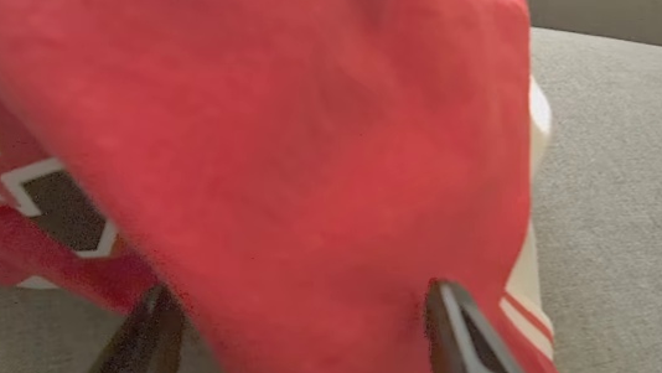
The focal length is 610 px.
Prompt: From the camera, how far is point (611, 307)? Tell me briefly.
Response: I'd estimate 10.9 inches.

Prompt: From the camera, how far is point (647, 342)? Tell me briefly.
Response: I'd estimate 10.8 inches.

Prompt: From the camera, how far is point (608, 345)? Tell me briefly.
Response: I'd estimate 10.4 inches.

Prompt: From the camera, how far is point (657, 359)? Tell me briefly.
Response: I'd estimate 10.6 inches.

Prompt: From the camera, how far is point (20, 228)? Tell me briefly.
Response: I'd estimate 5.7 inches.

Prompt: From the camera, how far is point (594, 136)? Tell me briefly.
Response: I'd estimate 13.2 inches.

